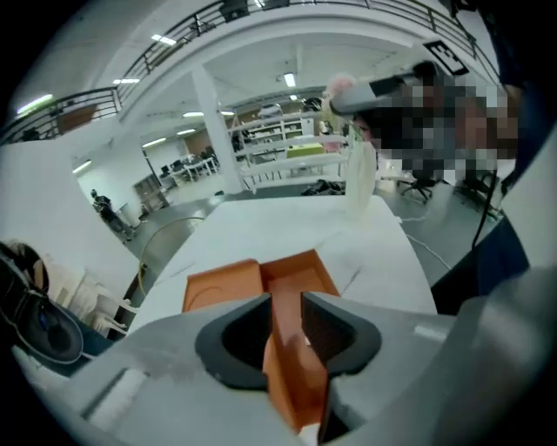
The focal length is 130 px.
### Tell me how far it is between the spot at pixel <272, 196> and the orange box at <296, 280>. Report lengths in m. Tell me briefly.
Roughly 2.001 metres.

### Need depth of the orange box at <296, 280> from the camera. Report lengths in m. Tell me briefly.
About 0.251 metres from the camera.

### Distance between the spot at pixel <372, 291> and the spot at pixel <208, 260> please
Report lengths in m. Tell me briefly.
Best guess: 0.399 metres.

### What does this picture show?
A gripper with dark fingers is held over an open orange box on a table in a large indoor workspace.

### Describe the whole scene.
A gripper reaches over a table with an open orange container on it, seen through a wide, curved lens. Behind the table is a large room with shelves, office chairs and ceiling lights, and a railed upper level runs above. Part of the upper right has been blurred into blocks.

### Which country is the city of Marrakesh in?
Marrakesh is in Morocco.

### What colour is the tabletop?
White

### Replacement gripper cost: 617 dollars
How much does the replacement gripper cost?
The replacement gripper costs 617 dollars.

